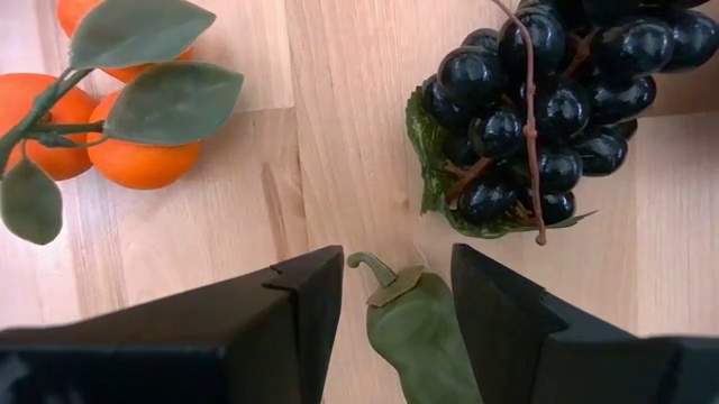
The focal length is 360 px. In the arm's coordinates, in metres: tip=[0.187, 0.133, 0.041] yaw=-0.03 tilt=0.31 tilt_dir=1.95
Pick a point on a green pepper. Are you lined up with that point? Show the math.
Green pepper: at (412, 326)
Going straight down, the gripper lands at: (398, 235)
Error right in the image ≈ 0.006 m
Error up in the image ≈ -0.029 m
Image right, in the arm's axes = (cos(yaw), sin(yaw)) = (cos(-0.03), sin(-0.03)) = (1.000, -0.030)
Image up, in the arm's axes = (-sin(yaw), cos(yaw)) = (0.030, 1.000)
Move = error right · image right + error up · image up = 0.006 · (1.000, -0.030) + (-0.029) · (0.030, 1.000) = (0.005, -0.029) m
Target = tip + move = (0.187, 0.133) + (0.005, -0.029) = (0.192, 0.104) m
Distance to move = √(0.005² + (-0.029)²) = 0.029 m
Lined up (within 0.02 m)? 0.029 ≥ 0.02, so no
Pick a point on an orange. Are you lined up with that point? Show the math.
Orange: at (65, 163)
Going straight down, the gripper lands at: (398, 235)
Error right in the image ≈ -0.138 m
Error up in the image ≈ 0.032 m
Image right, in the arm's axes = (cos(yaw), sin(yaw)) = (cos(-0.03), sin(-0.03)) = (1.000, -0.030)
Image up, in the arm's axes = (-sin(yaw), cos(yaw)) = (0.030, 1.000)
Move = error right · image right + error up · image up = -0.138 · (1.000, -0.030) + 0.032 · (0.030, 1.000) = (-0.137, 0.036) m
Target = tip + move = (0.187, 0.133) + (-0.137, 0.036) = (0.050, 0.169) m
Distance to move = √((-0.137)² + 0.036²) = 0.142 m
Lined up (within 0.02 m)? 0.142 ≥ 0.02, so no
